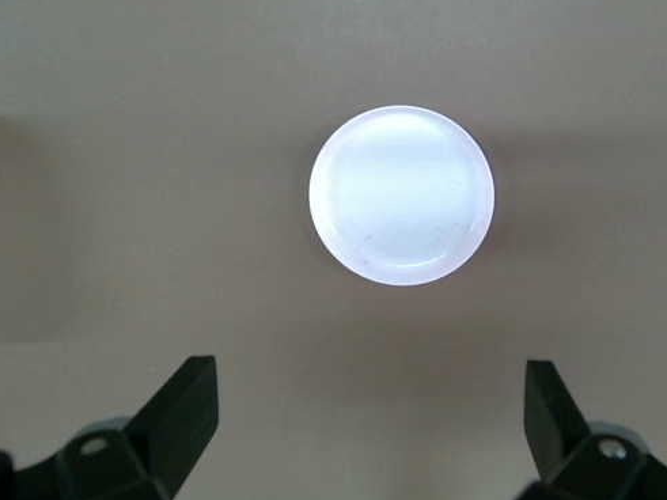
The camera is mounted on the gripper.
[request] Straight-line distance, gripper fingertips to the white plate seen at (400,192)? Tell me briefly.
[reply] About 378 millimeters from the white plate seen at (400,192).
